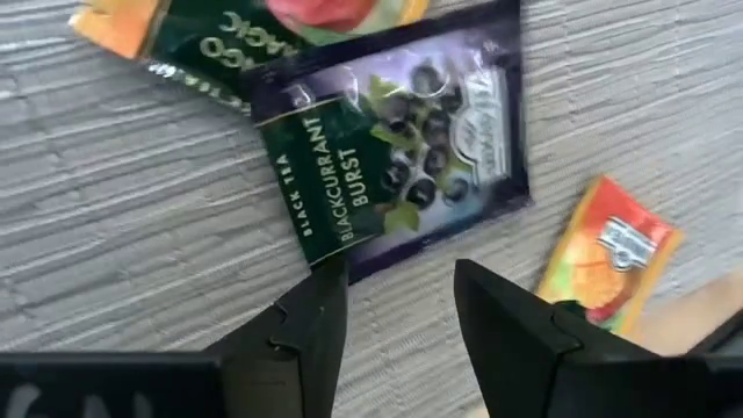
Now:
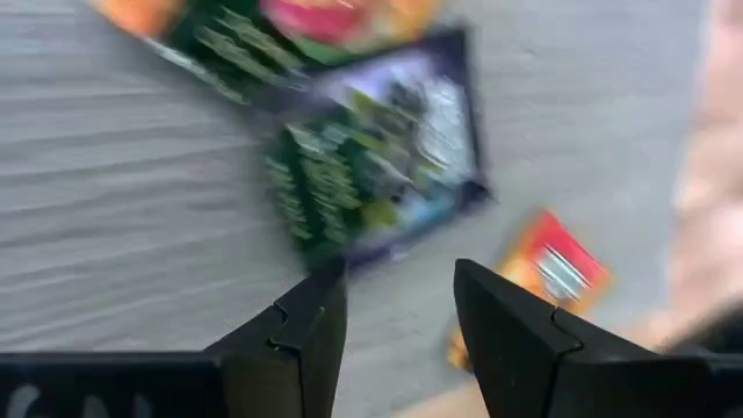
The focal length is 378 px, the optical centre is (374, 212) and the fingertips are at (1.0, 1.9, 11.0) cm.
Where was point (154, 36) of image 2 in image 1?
[137, 50]
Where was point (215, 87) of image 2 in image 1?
[214, 97]
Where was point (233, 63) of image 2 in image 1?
[232, 67]
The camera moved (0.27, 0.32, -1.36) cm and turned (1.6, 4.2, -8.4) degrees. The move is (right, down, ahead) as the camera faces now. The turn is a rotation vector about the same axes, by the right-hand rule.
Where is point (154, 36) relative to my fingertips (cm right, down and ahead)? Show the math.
Same point in image 1: (137, 50)
Lens distortion: small
Corrected for the turn = (137, 50) rotated by (-1.6, -4.2, 8.4) degrees = (127, 19)
Parallax in x = 127 − 154 = -27 px
Pixels from centre = 127 − 374 = -247 px
Depth = (focal length × move right − pixels from centre × move ahead) / parallax = (378 × 0.27 − (-247) × (-1.36)) / (-27) = (102.06 − 335.92) / (-27) = -233.86 / (-27) = 8.7 cm
Right of the camera = (x − centre x) × depth / focal length = (154 − 374) × 8.7 / 378 = -5.1 cm
Down from the camera = (y − centre y) × depth / focal length = (36 − 212) × 8.7 / 378 = -4.1 cm
Offset = (right, down, depth) − fingertips = (-5.1, -4.1, 8.7) − (1.0, 1.9, 11.0) = (-6.1, -6.0, -2.3) cm
Between the fingers? no
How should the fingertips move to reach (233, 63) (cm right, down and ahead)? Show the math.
Same point in image 1: (232, 67)
Lens distortion: small
Corrected for the turn = (232, 67) rotated by (-1.6, -4.2, 8.4) degrees = (224, 54)
Parallax in x = 224 − 233 = -9 px, too small to triangulate
Depth by eye ≈ 10.0 cm
Right of the camera = (x − centre x) × depth / focal length = (233 − 374) × 10.0 / 378 = -3.7 cm
Down from the camera = (y − centre y) × depth / focal length = (63 − 212) × 10.0 / 378 = -3.9 cm
Offset = (right, down, depth) − fingertips = (-3.7, -3.9, 10.0) − (1.0, 1.9, 11.0) = (-4.7, -5.8, -1.0) cm
Between the fingers? no
